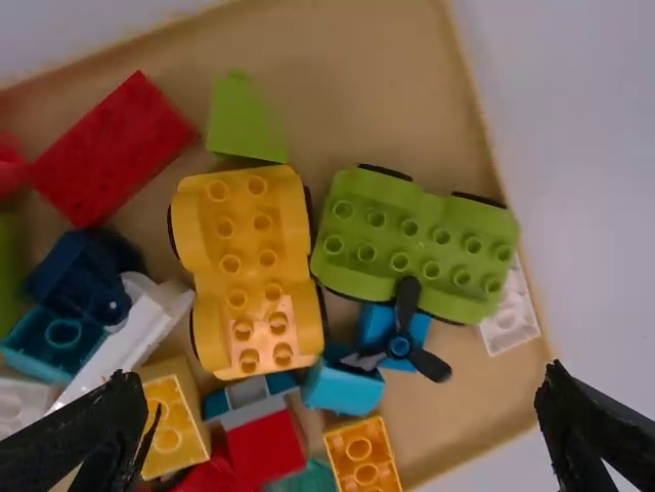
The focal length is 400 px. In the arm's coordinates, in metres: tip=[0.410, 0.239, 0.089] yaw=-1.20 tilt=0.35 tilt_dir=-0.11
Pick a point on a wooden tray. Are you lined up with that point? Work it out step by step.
Wooden tray: pixel (358, 62)
Spot straight below the gripper: (305, 298)
Error right in the picture ~ 0.029 m
Error up in the picture ~ 0.109 m
Picture right, in the arm's axes = (cos(yaw), sin(yaw)) = (cos(-1.20), sin(-1.20)) = (0.362, -0.932)
Picture up, in the arm's axes = (-sin(yaw), cos(yaw)) = (0.932, 0.362)
Move = error right * picture right + error up * picture up = 0.029 * (0.362, -0.932) + 0.109 * (0.932, 0.362) = (0.112, 0.012) m
Goal = tip + move = (0.410, 0.239) + (0.112, 0.012) = (0.522, 0.251) m
Length of the move = sqrt(0.112**2 + 0.012**2) = 0.113 m
Lined up (within 0.02 m)? 0.113 >= 0.02, so no
